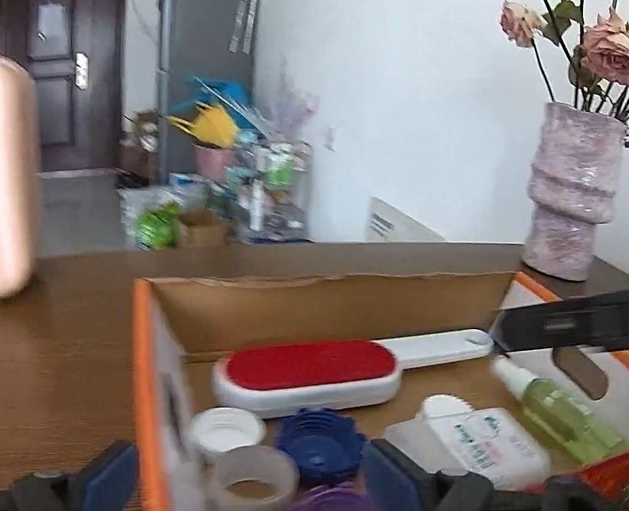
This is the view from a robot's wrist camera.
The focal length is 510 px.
The orange cardboard box at (146,387) appears at a camera distance of 216 mm.
The distance from the camera to point (265,237) is 2109 mm.
Checking point (62,399) against point (383,196), the one with less depth is point (62,399).
Of point (67,459) and point (55,355), the one nearer the lens is point (67,459).
The camera depth at point (133,58) is 4063 mm.
From where the picture was taken, point (161,236) is about 2402 mm away.
The distance of the orange cardboard box at (146,387) from point (62,399) is about 128 mm.
